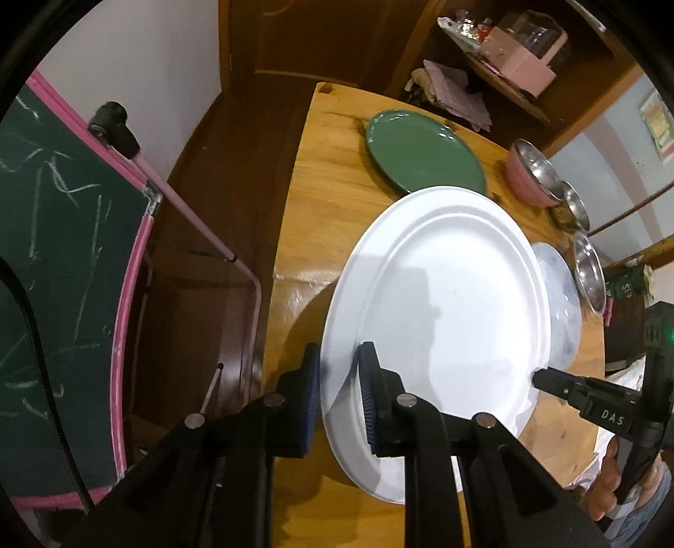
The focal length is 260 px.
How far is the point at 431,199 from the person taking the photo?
13.8cm

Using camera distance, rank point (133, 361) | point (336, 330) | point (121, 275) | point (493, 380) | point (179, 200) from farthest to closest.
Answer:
1. point (133, 361)
2. point (179, 200)
3. point (121, 275)
4. point (493, 380)
5. point (336, 330)

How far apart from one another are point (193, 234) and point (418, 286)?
3.148 ft

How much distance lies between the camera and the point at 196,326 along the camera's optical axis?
2.623 ft

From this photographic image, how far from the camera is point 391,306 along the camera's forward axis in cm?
13.8

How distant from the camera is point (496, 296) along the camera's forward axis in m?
0.169

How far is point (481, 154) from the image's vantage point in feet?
1.139

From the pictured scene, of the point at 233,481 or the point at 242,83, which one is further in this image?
the point at 242,83

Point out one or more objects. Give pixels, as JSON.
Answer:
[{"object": "green chalkboard", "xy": [63, 261]}]

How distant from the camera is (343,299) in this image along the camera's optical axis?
0.119 meters

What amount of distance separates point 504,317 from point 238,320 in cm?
82.4

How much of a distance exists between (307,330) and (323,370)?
10.9 cm

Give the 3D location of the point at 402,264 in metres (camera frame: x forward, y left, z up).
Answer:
(0.141, -0.038, 0.012)

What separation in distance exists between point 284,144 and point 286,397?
48.77 inches

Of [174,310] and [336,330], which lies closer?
[336,330]

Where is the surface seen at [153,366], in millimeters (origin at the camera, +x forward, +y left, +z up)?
(721, 639, -286)

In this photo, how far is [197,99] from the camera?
2.646ft

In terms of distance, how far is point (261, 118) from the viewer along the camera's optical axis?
110.0 cm
